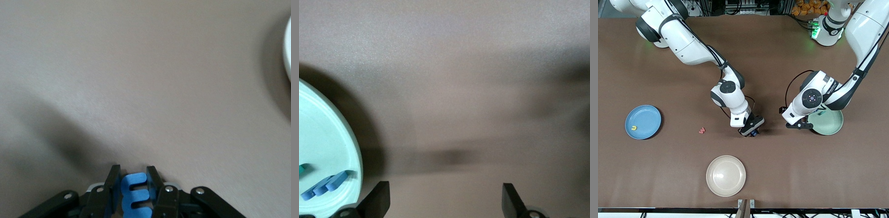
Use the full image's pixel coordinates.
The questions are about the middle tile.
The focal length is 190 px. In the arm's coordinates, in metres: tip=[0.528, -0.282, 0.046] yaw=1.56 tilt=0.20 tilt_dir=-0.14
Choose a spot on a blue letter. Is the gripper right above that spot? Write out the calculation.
Blue letter: at (326, 183)
Where the gripper would land: (450, 161)
Error right in the image ≈ -0.127 m
Error up in the image ≈ -0.009 m
Image right, in the arm's axes = (cos(yaw), sin(yaw)) = (cos(1.56), sin(1.56)) = (0.011, 1.000)
Image up, in the arm's axes = (-sin(yaw), cos(yaw)) = (-1.000, 0.011)
Move = error right · image right + error up · image up = -0.127 · (0.011, 1.000) + (-0.009) · (-1.000, 0.011) = (0.008, -0.127) m
Target = tip + move = (0.528, -0.282) + (0.008, -0.127) = (0.536, -0.409) m
Length of the move = √(0.008² + (-0.127)²) = 0.127 m
Lined up (within 0.02 m)? 0.127 ≥ 0.02, so no
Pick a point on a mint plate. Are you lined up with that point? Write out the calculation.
Mint plate: at (334, 147)
Where the gripper would land: (450, 161)
Error right in the image ≈ -0.127 m
Error up in the image ≈ 0.021 m
Image right, in the arm's axes = (cos(yaw), sin(yaw)) = (cos(1.56), sin(1.56)) = (0.011, 1.000)
Image up, in the arm's axes = (-sin(yaw), cos(yaw)) = (-1.000, 0.011)
Move = error right · image right + error up · image up = -0.127 · (0.011, 1.000) + 0.021 · (-1.000, 0.011) = (-0.022, -0.127) m
Target = tip + move = (0.528, -0.282) + (-0.022, -0.127) = (0.506, -0.409) m
Length of the move = √((-0.022)² + (-0.127)²) = 0.129 m
Lined up (within 0.02 m)? 0.129 ≥ 0.02, so no
